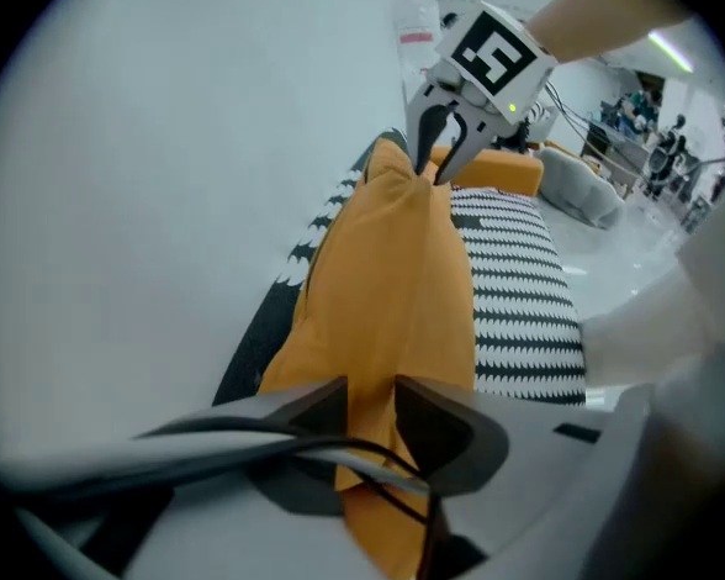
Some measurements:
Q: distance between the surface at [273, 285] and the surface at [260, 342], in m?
0.079
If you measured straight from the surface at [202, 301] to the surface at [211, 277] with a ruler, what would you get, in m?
0.027
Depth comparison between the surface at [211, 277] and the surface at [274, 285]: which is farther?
surface at [274, 285]
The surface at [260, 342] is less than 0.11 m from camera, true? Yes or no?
No.
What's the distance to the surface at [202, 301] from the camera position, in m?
0.159
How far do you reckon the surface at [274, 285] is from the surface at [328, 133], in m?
0.314
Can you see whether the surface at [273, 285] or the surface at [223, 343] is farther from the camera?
surface at [273, 285]
